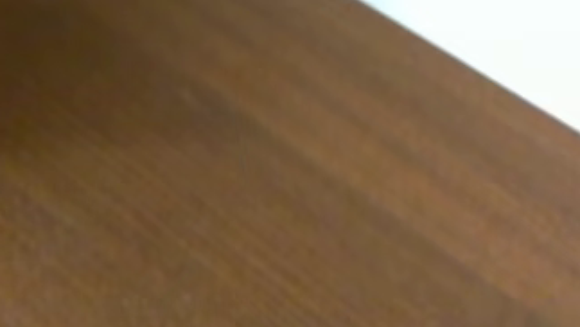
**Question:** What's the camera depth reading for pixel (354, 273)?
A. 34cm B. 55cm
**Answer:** A

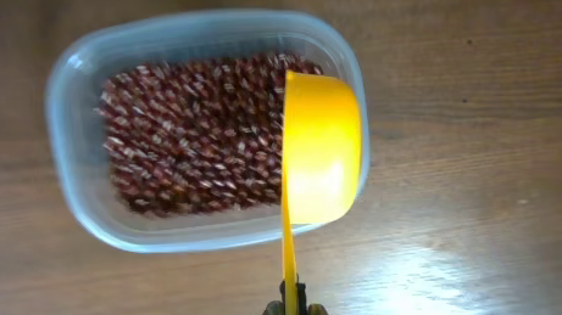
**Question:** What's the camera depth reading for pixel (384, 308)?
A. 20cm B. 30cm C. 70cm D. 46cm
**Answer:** B

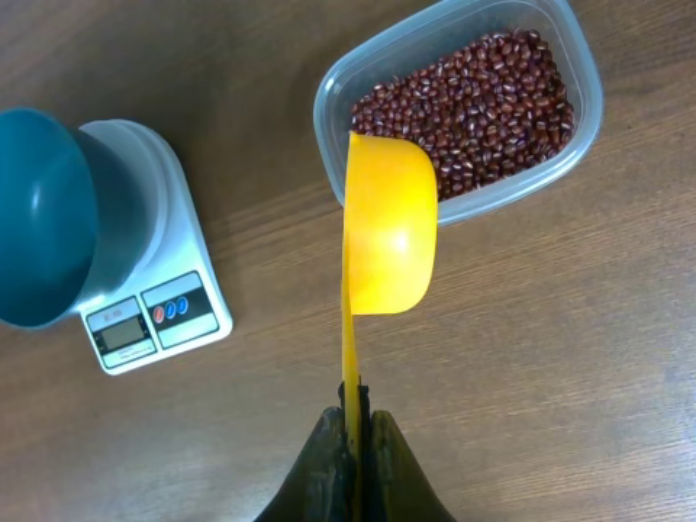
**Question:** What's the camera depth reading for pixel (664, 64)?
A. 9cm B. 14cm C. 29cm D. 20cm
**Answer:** C

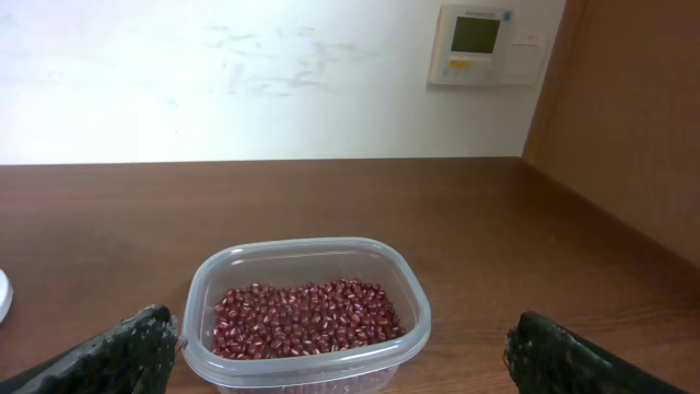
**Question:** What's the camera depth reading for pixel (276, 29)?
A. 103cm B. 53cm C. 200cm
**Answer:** B

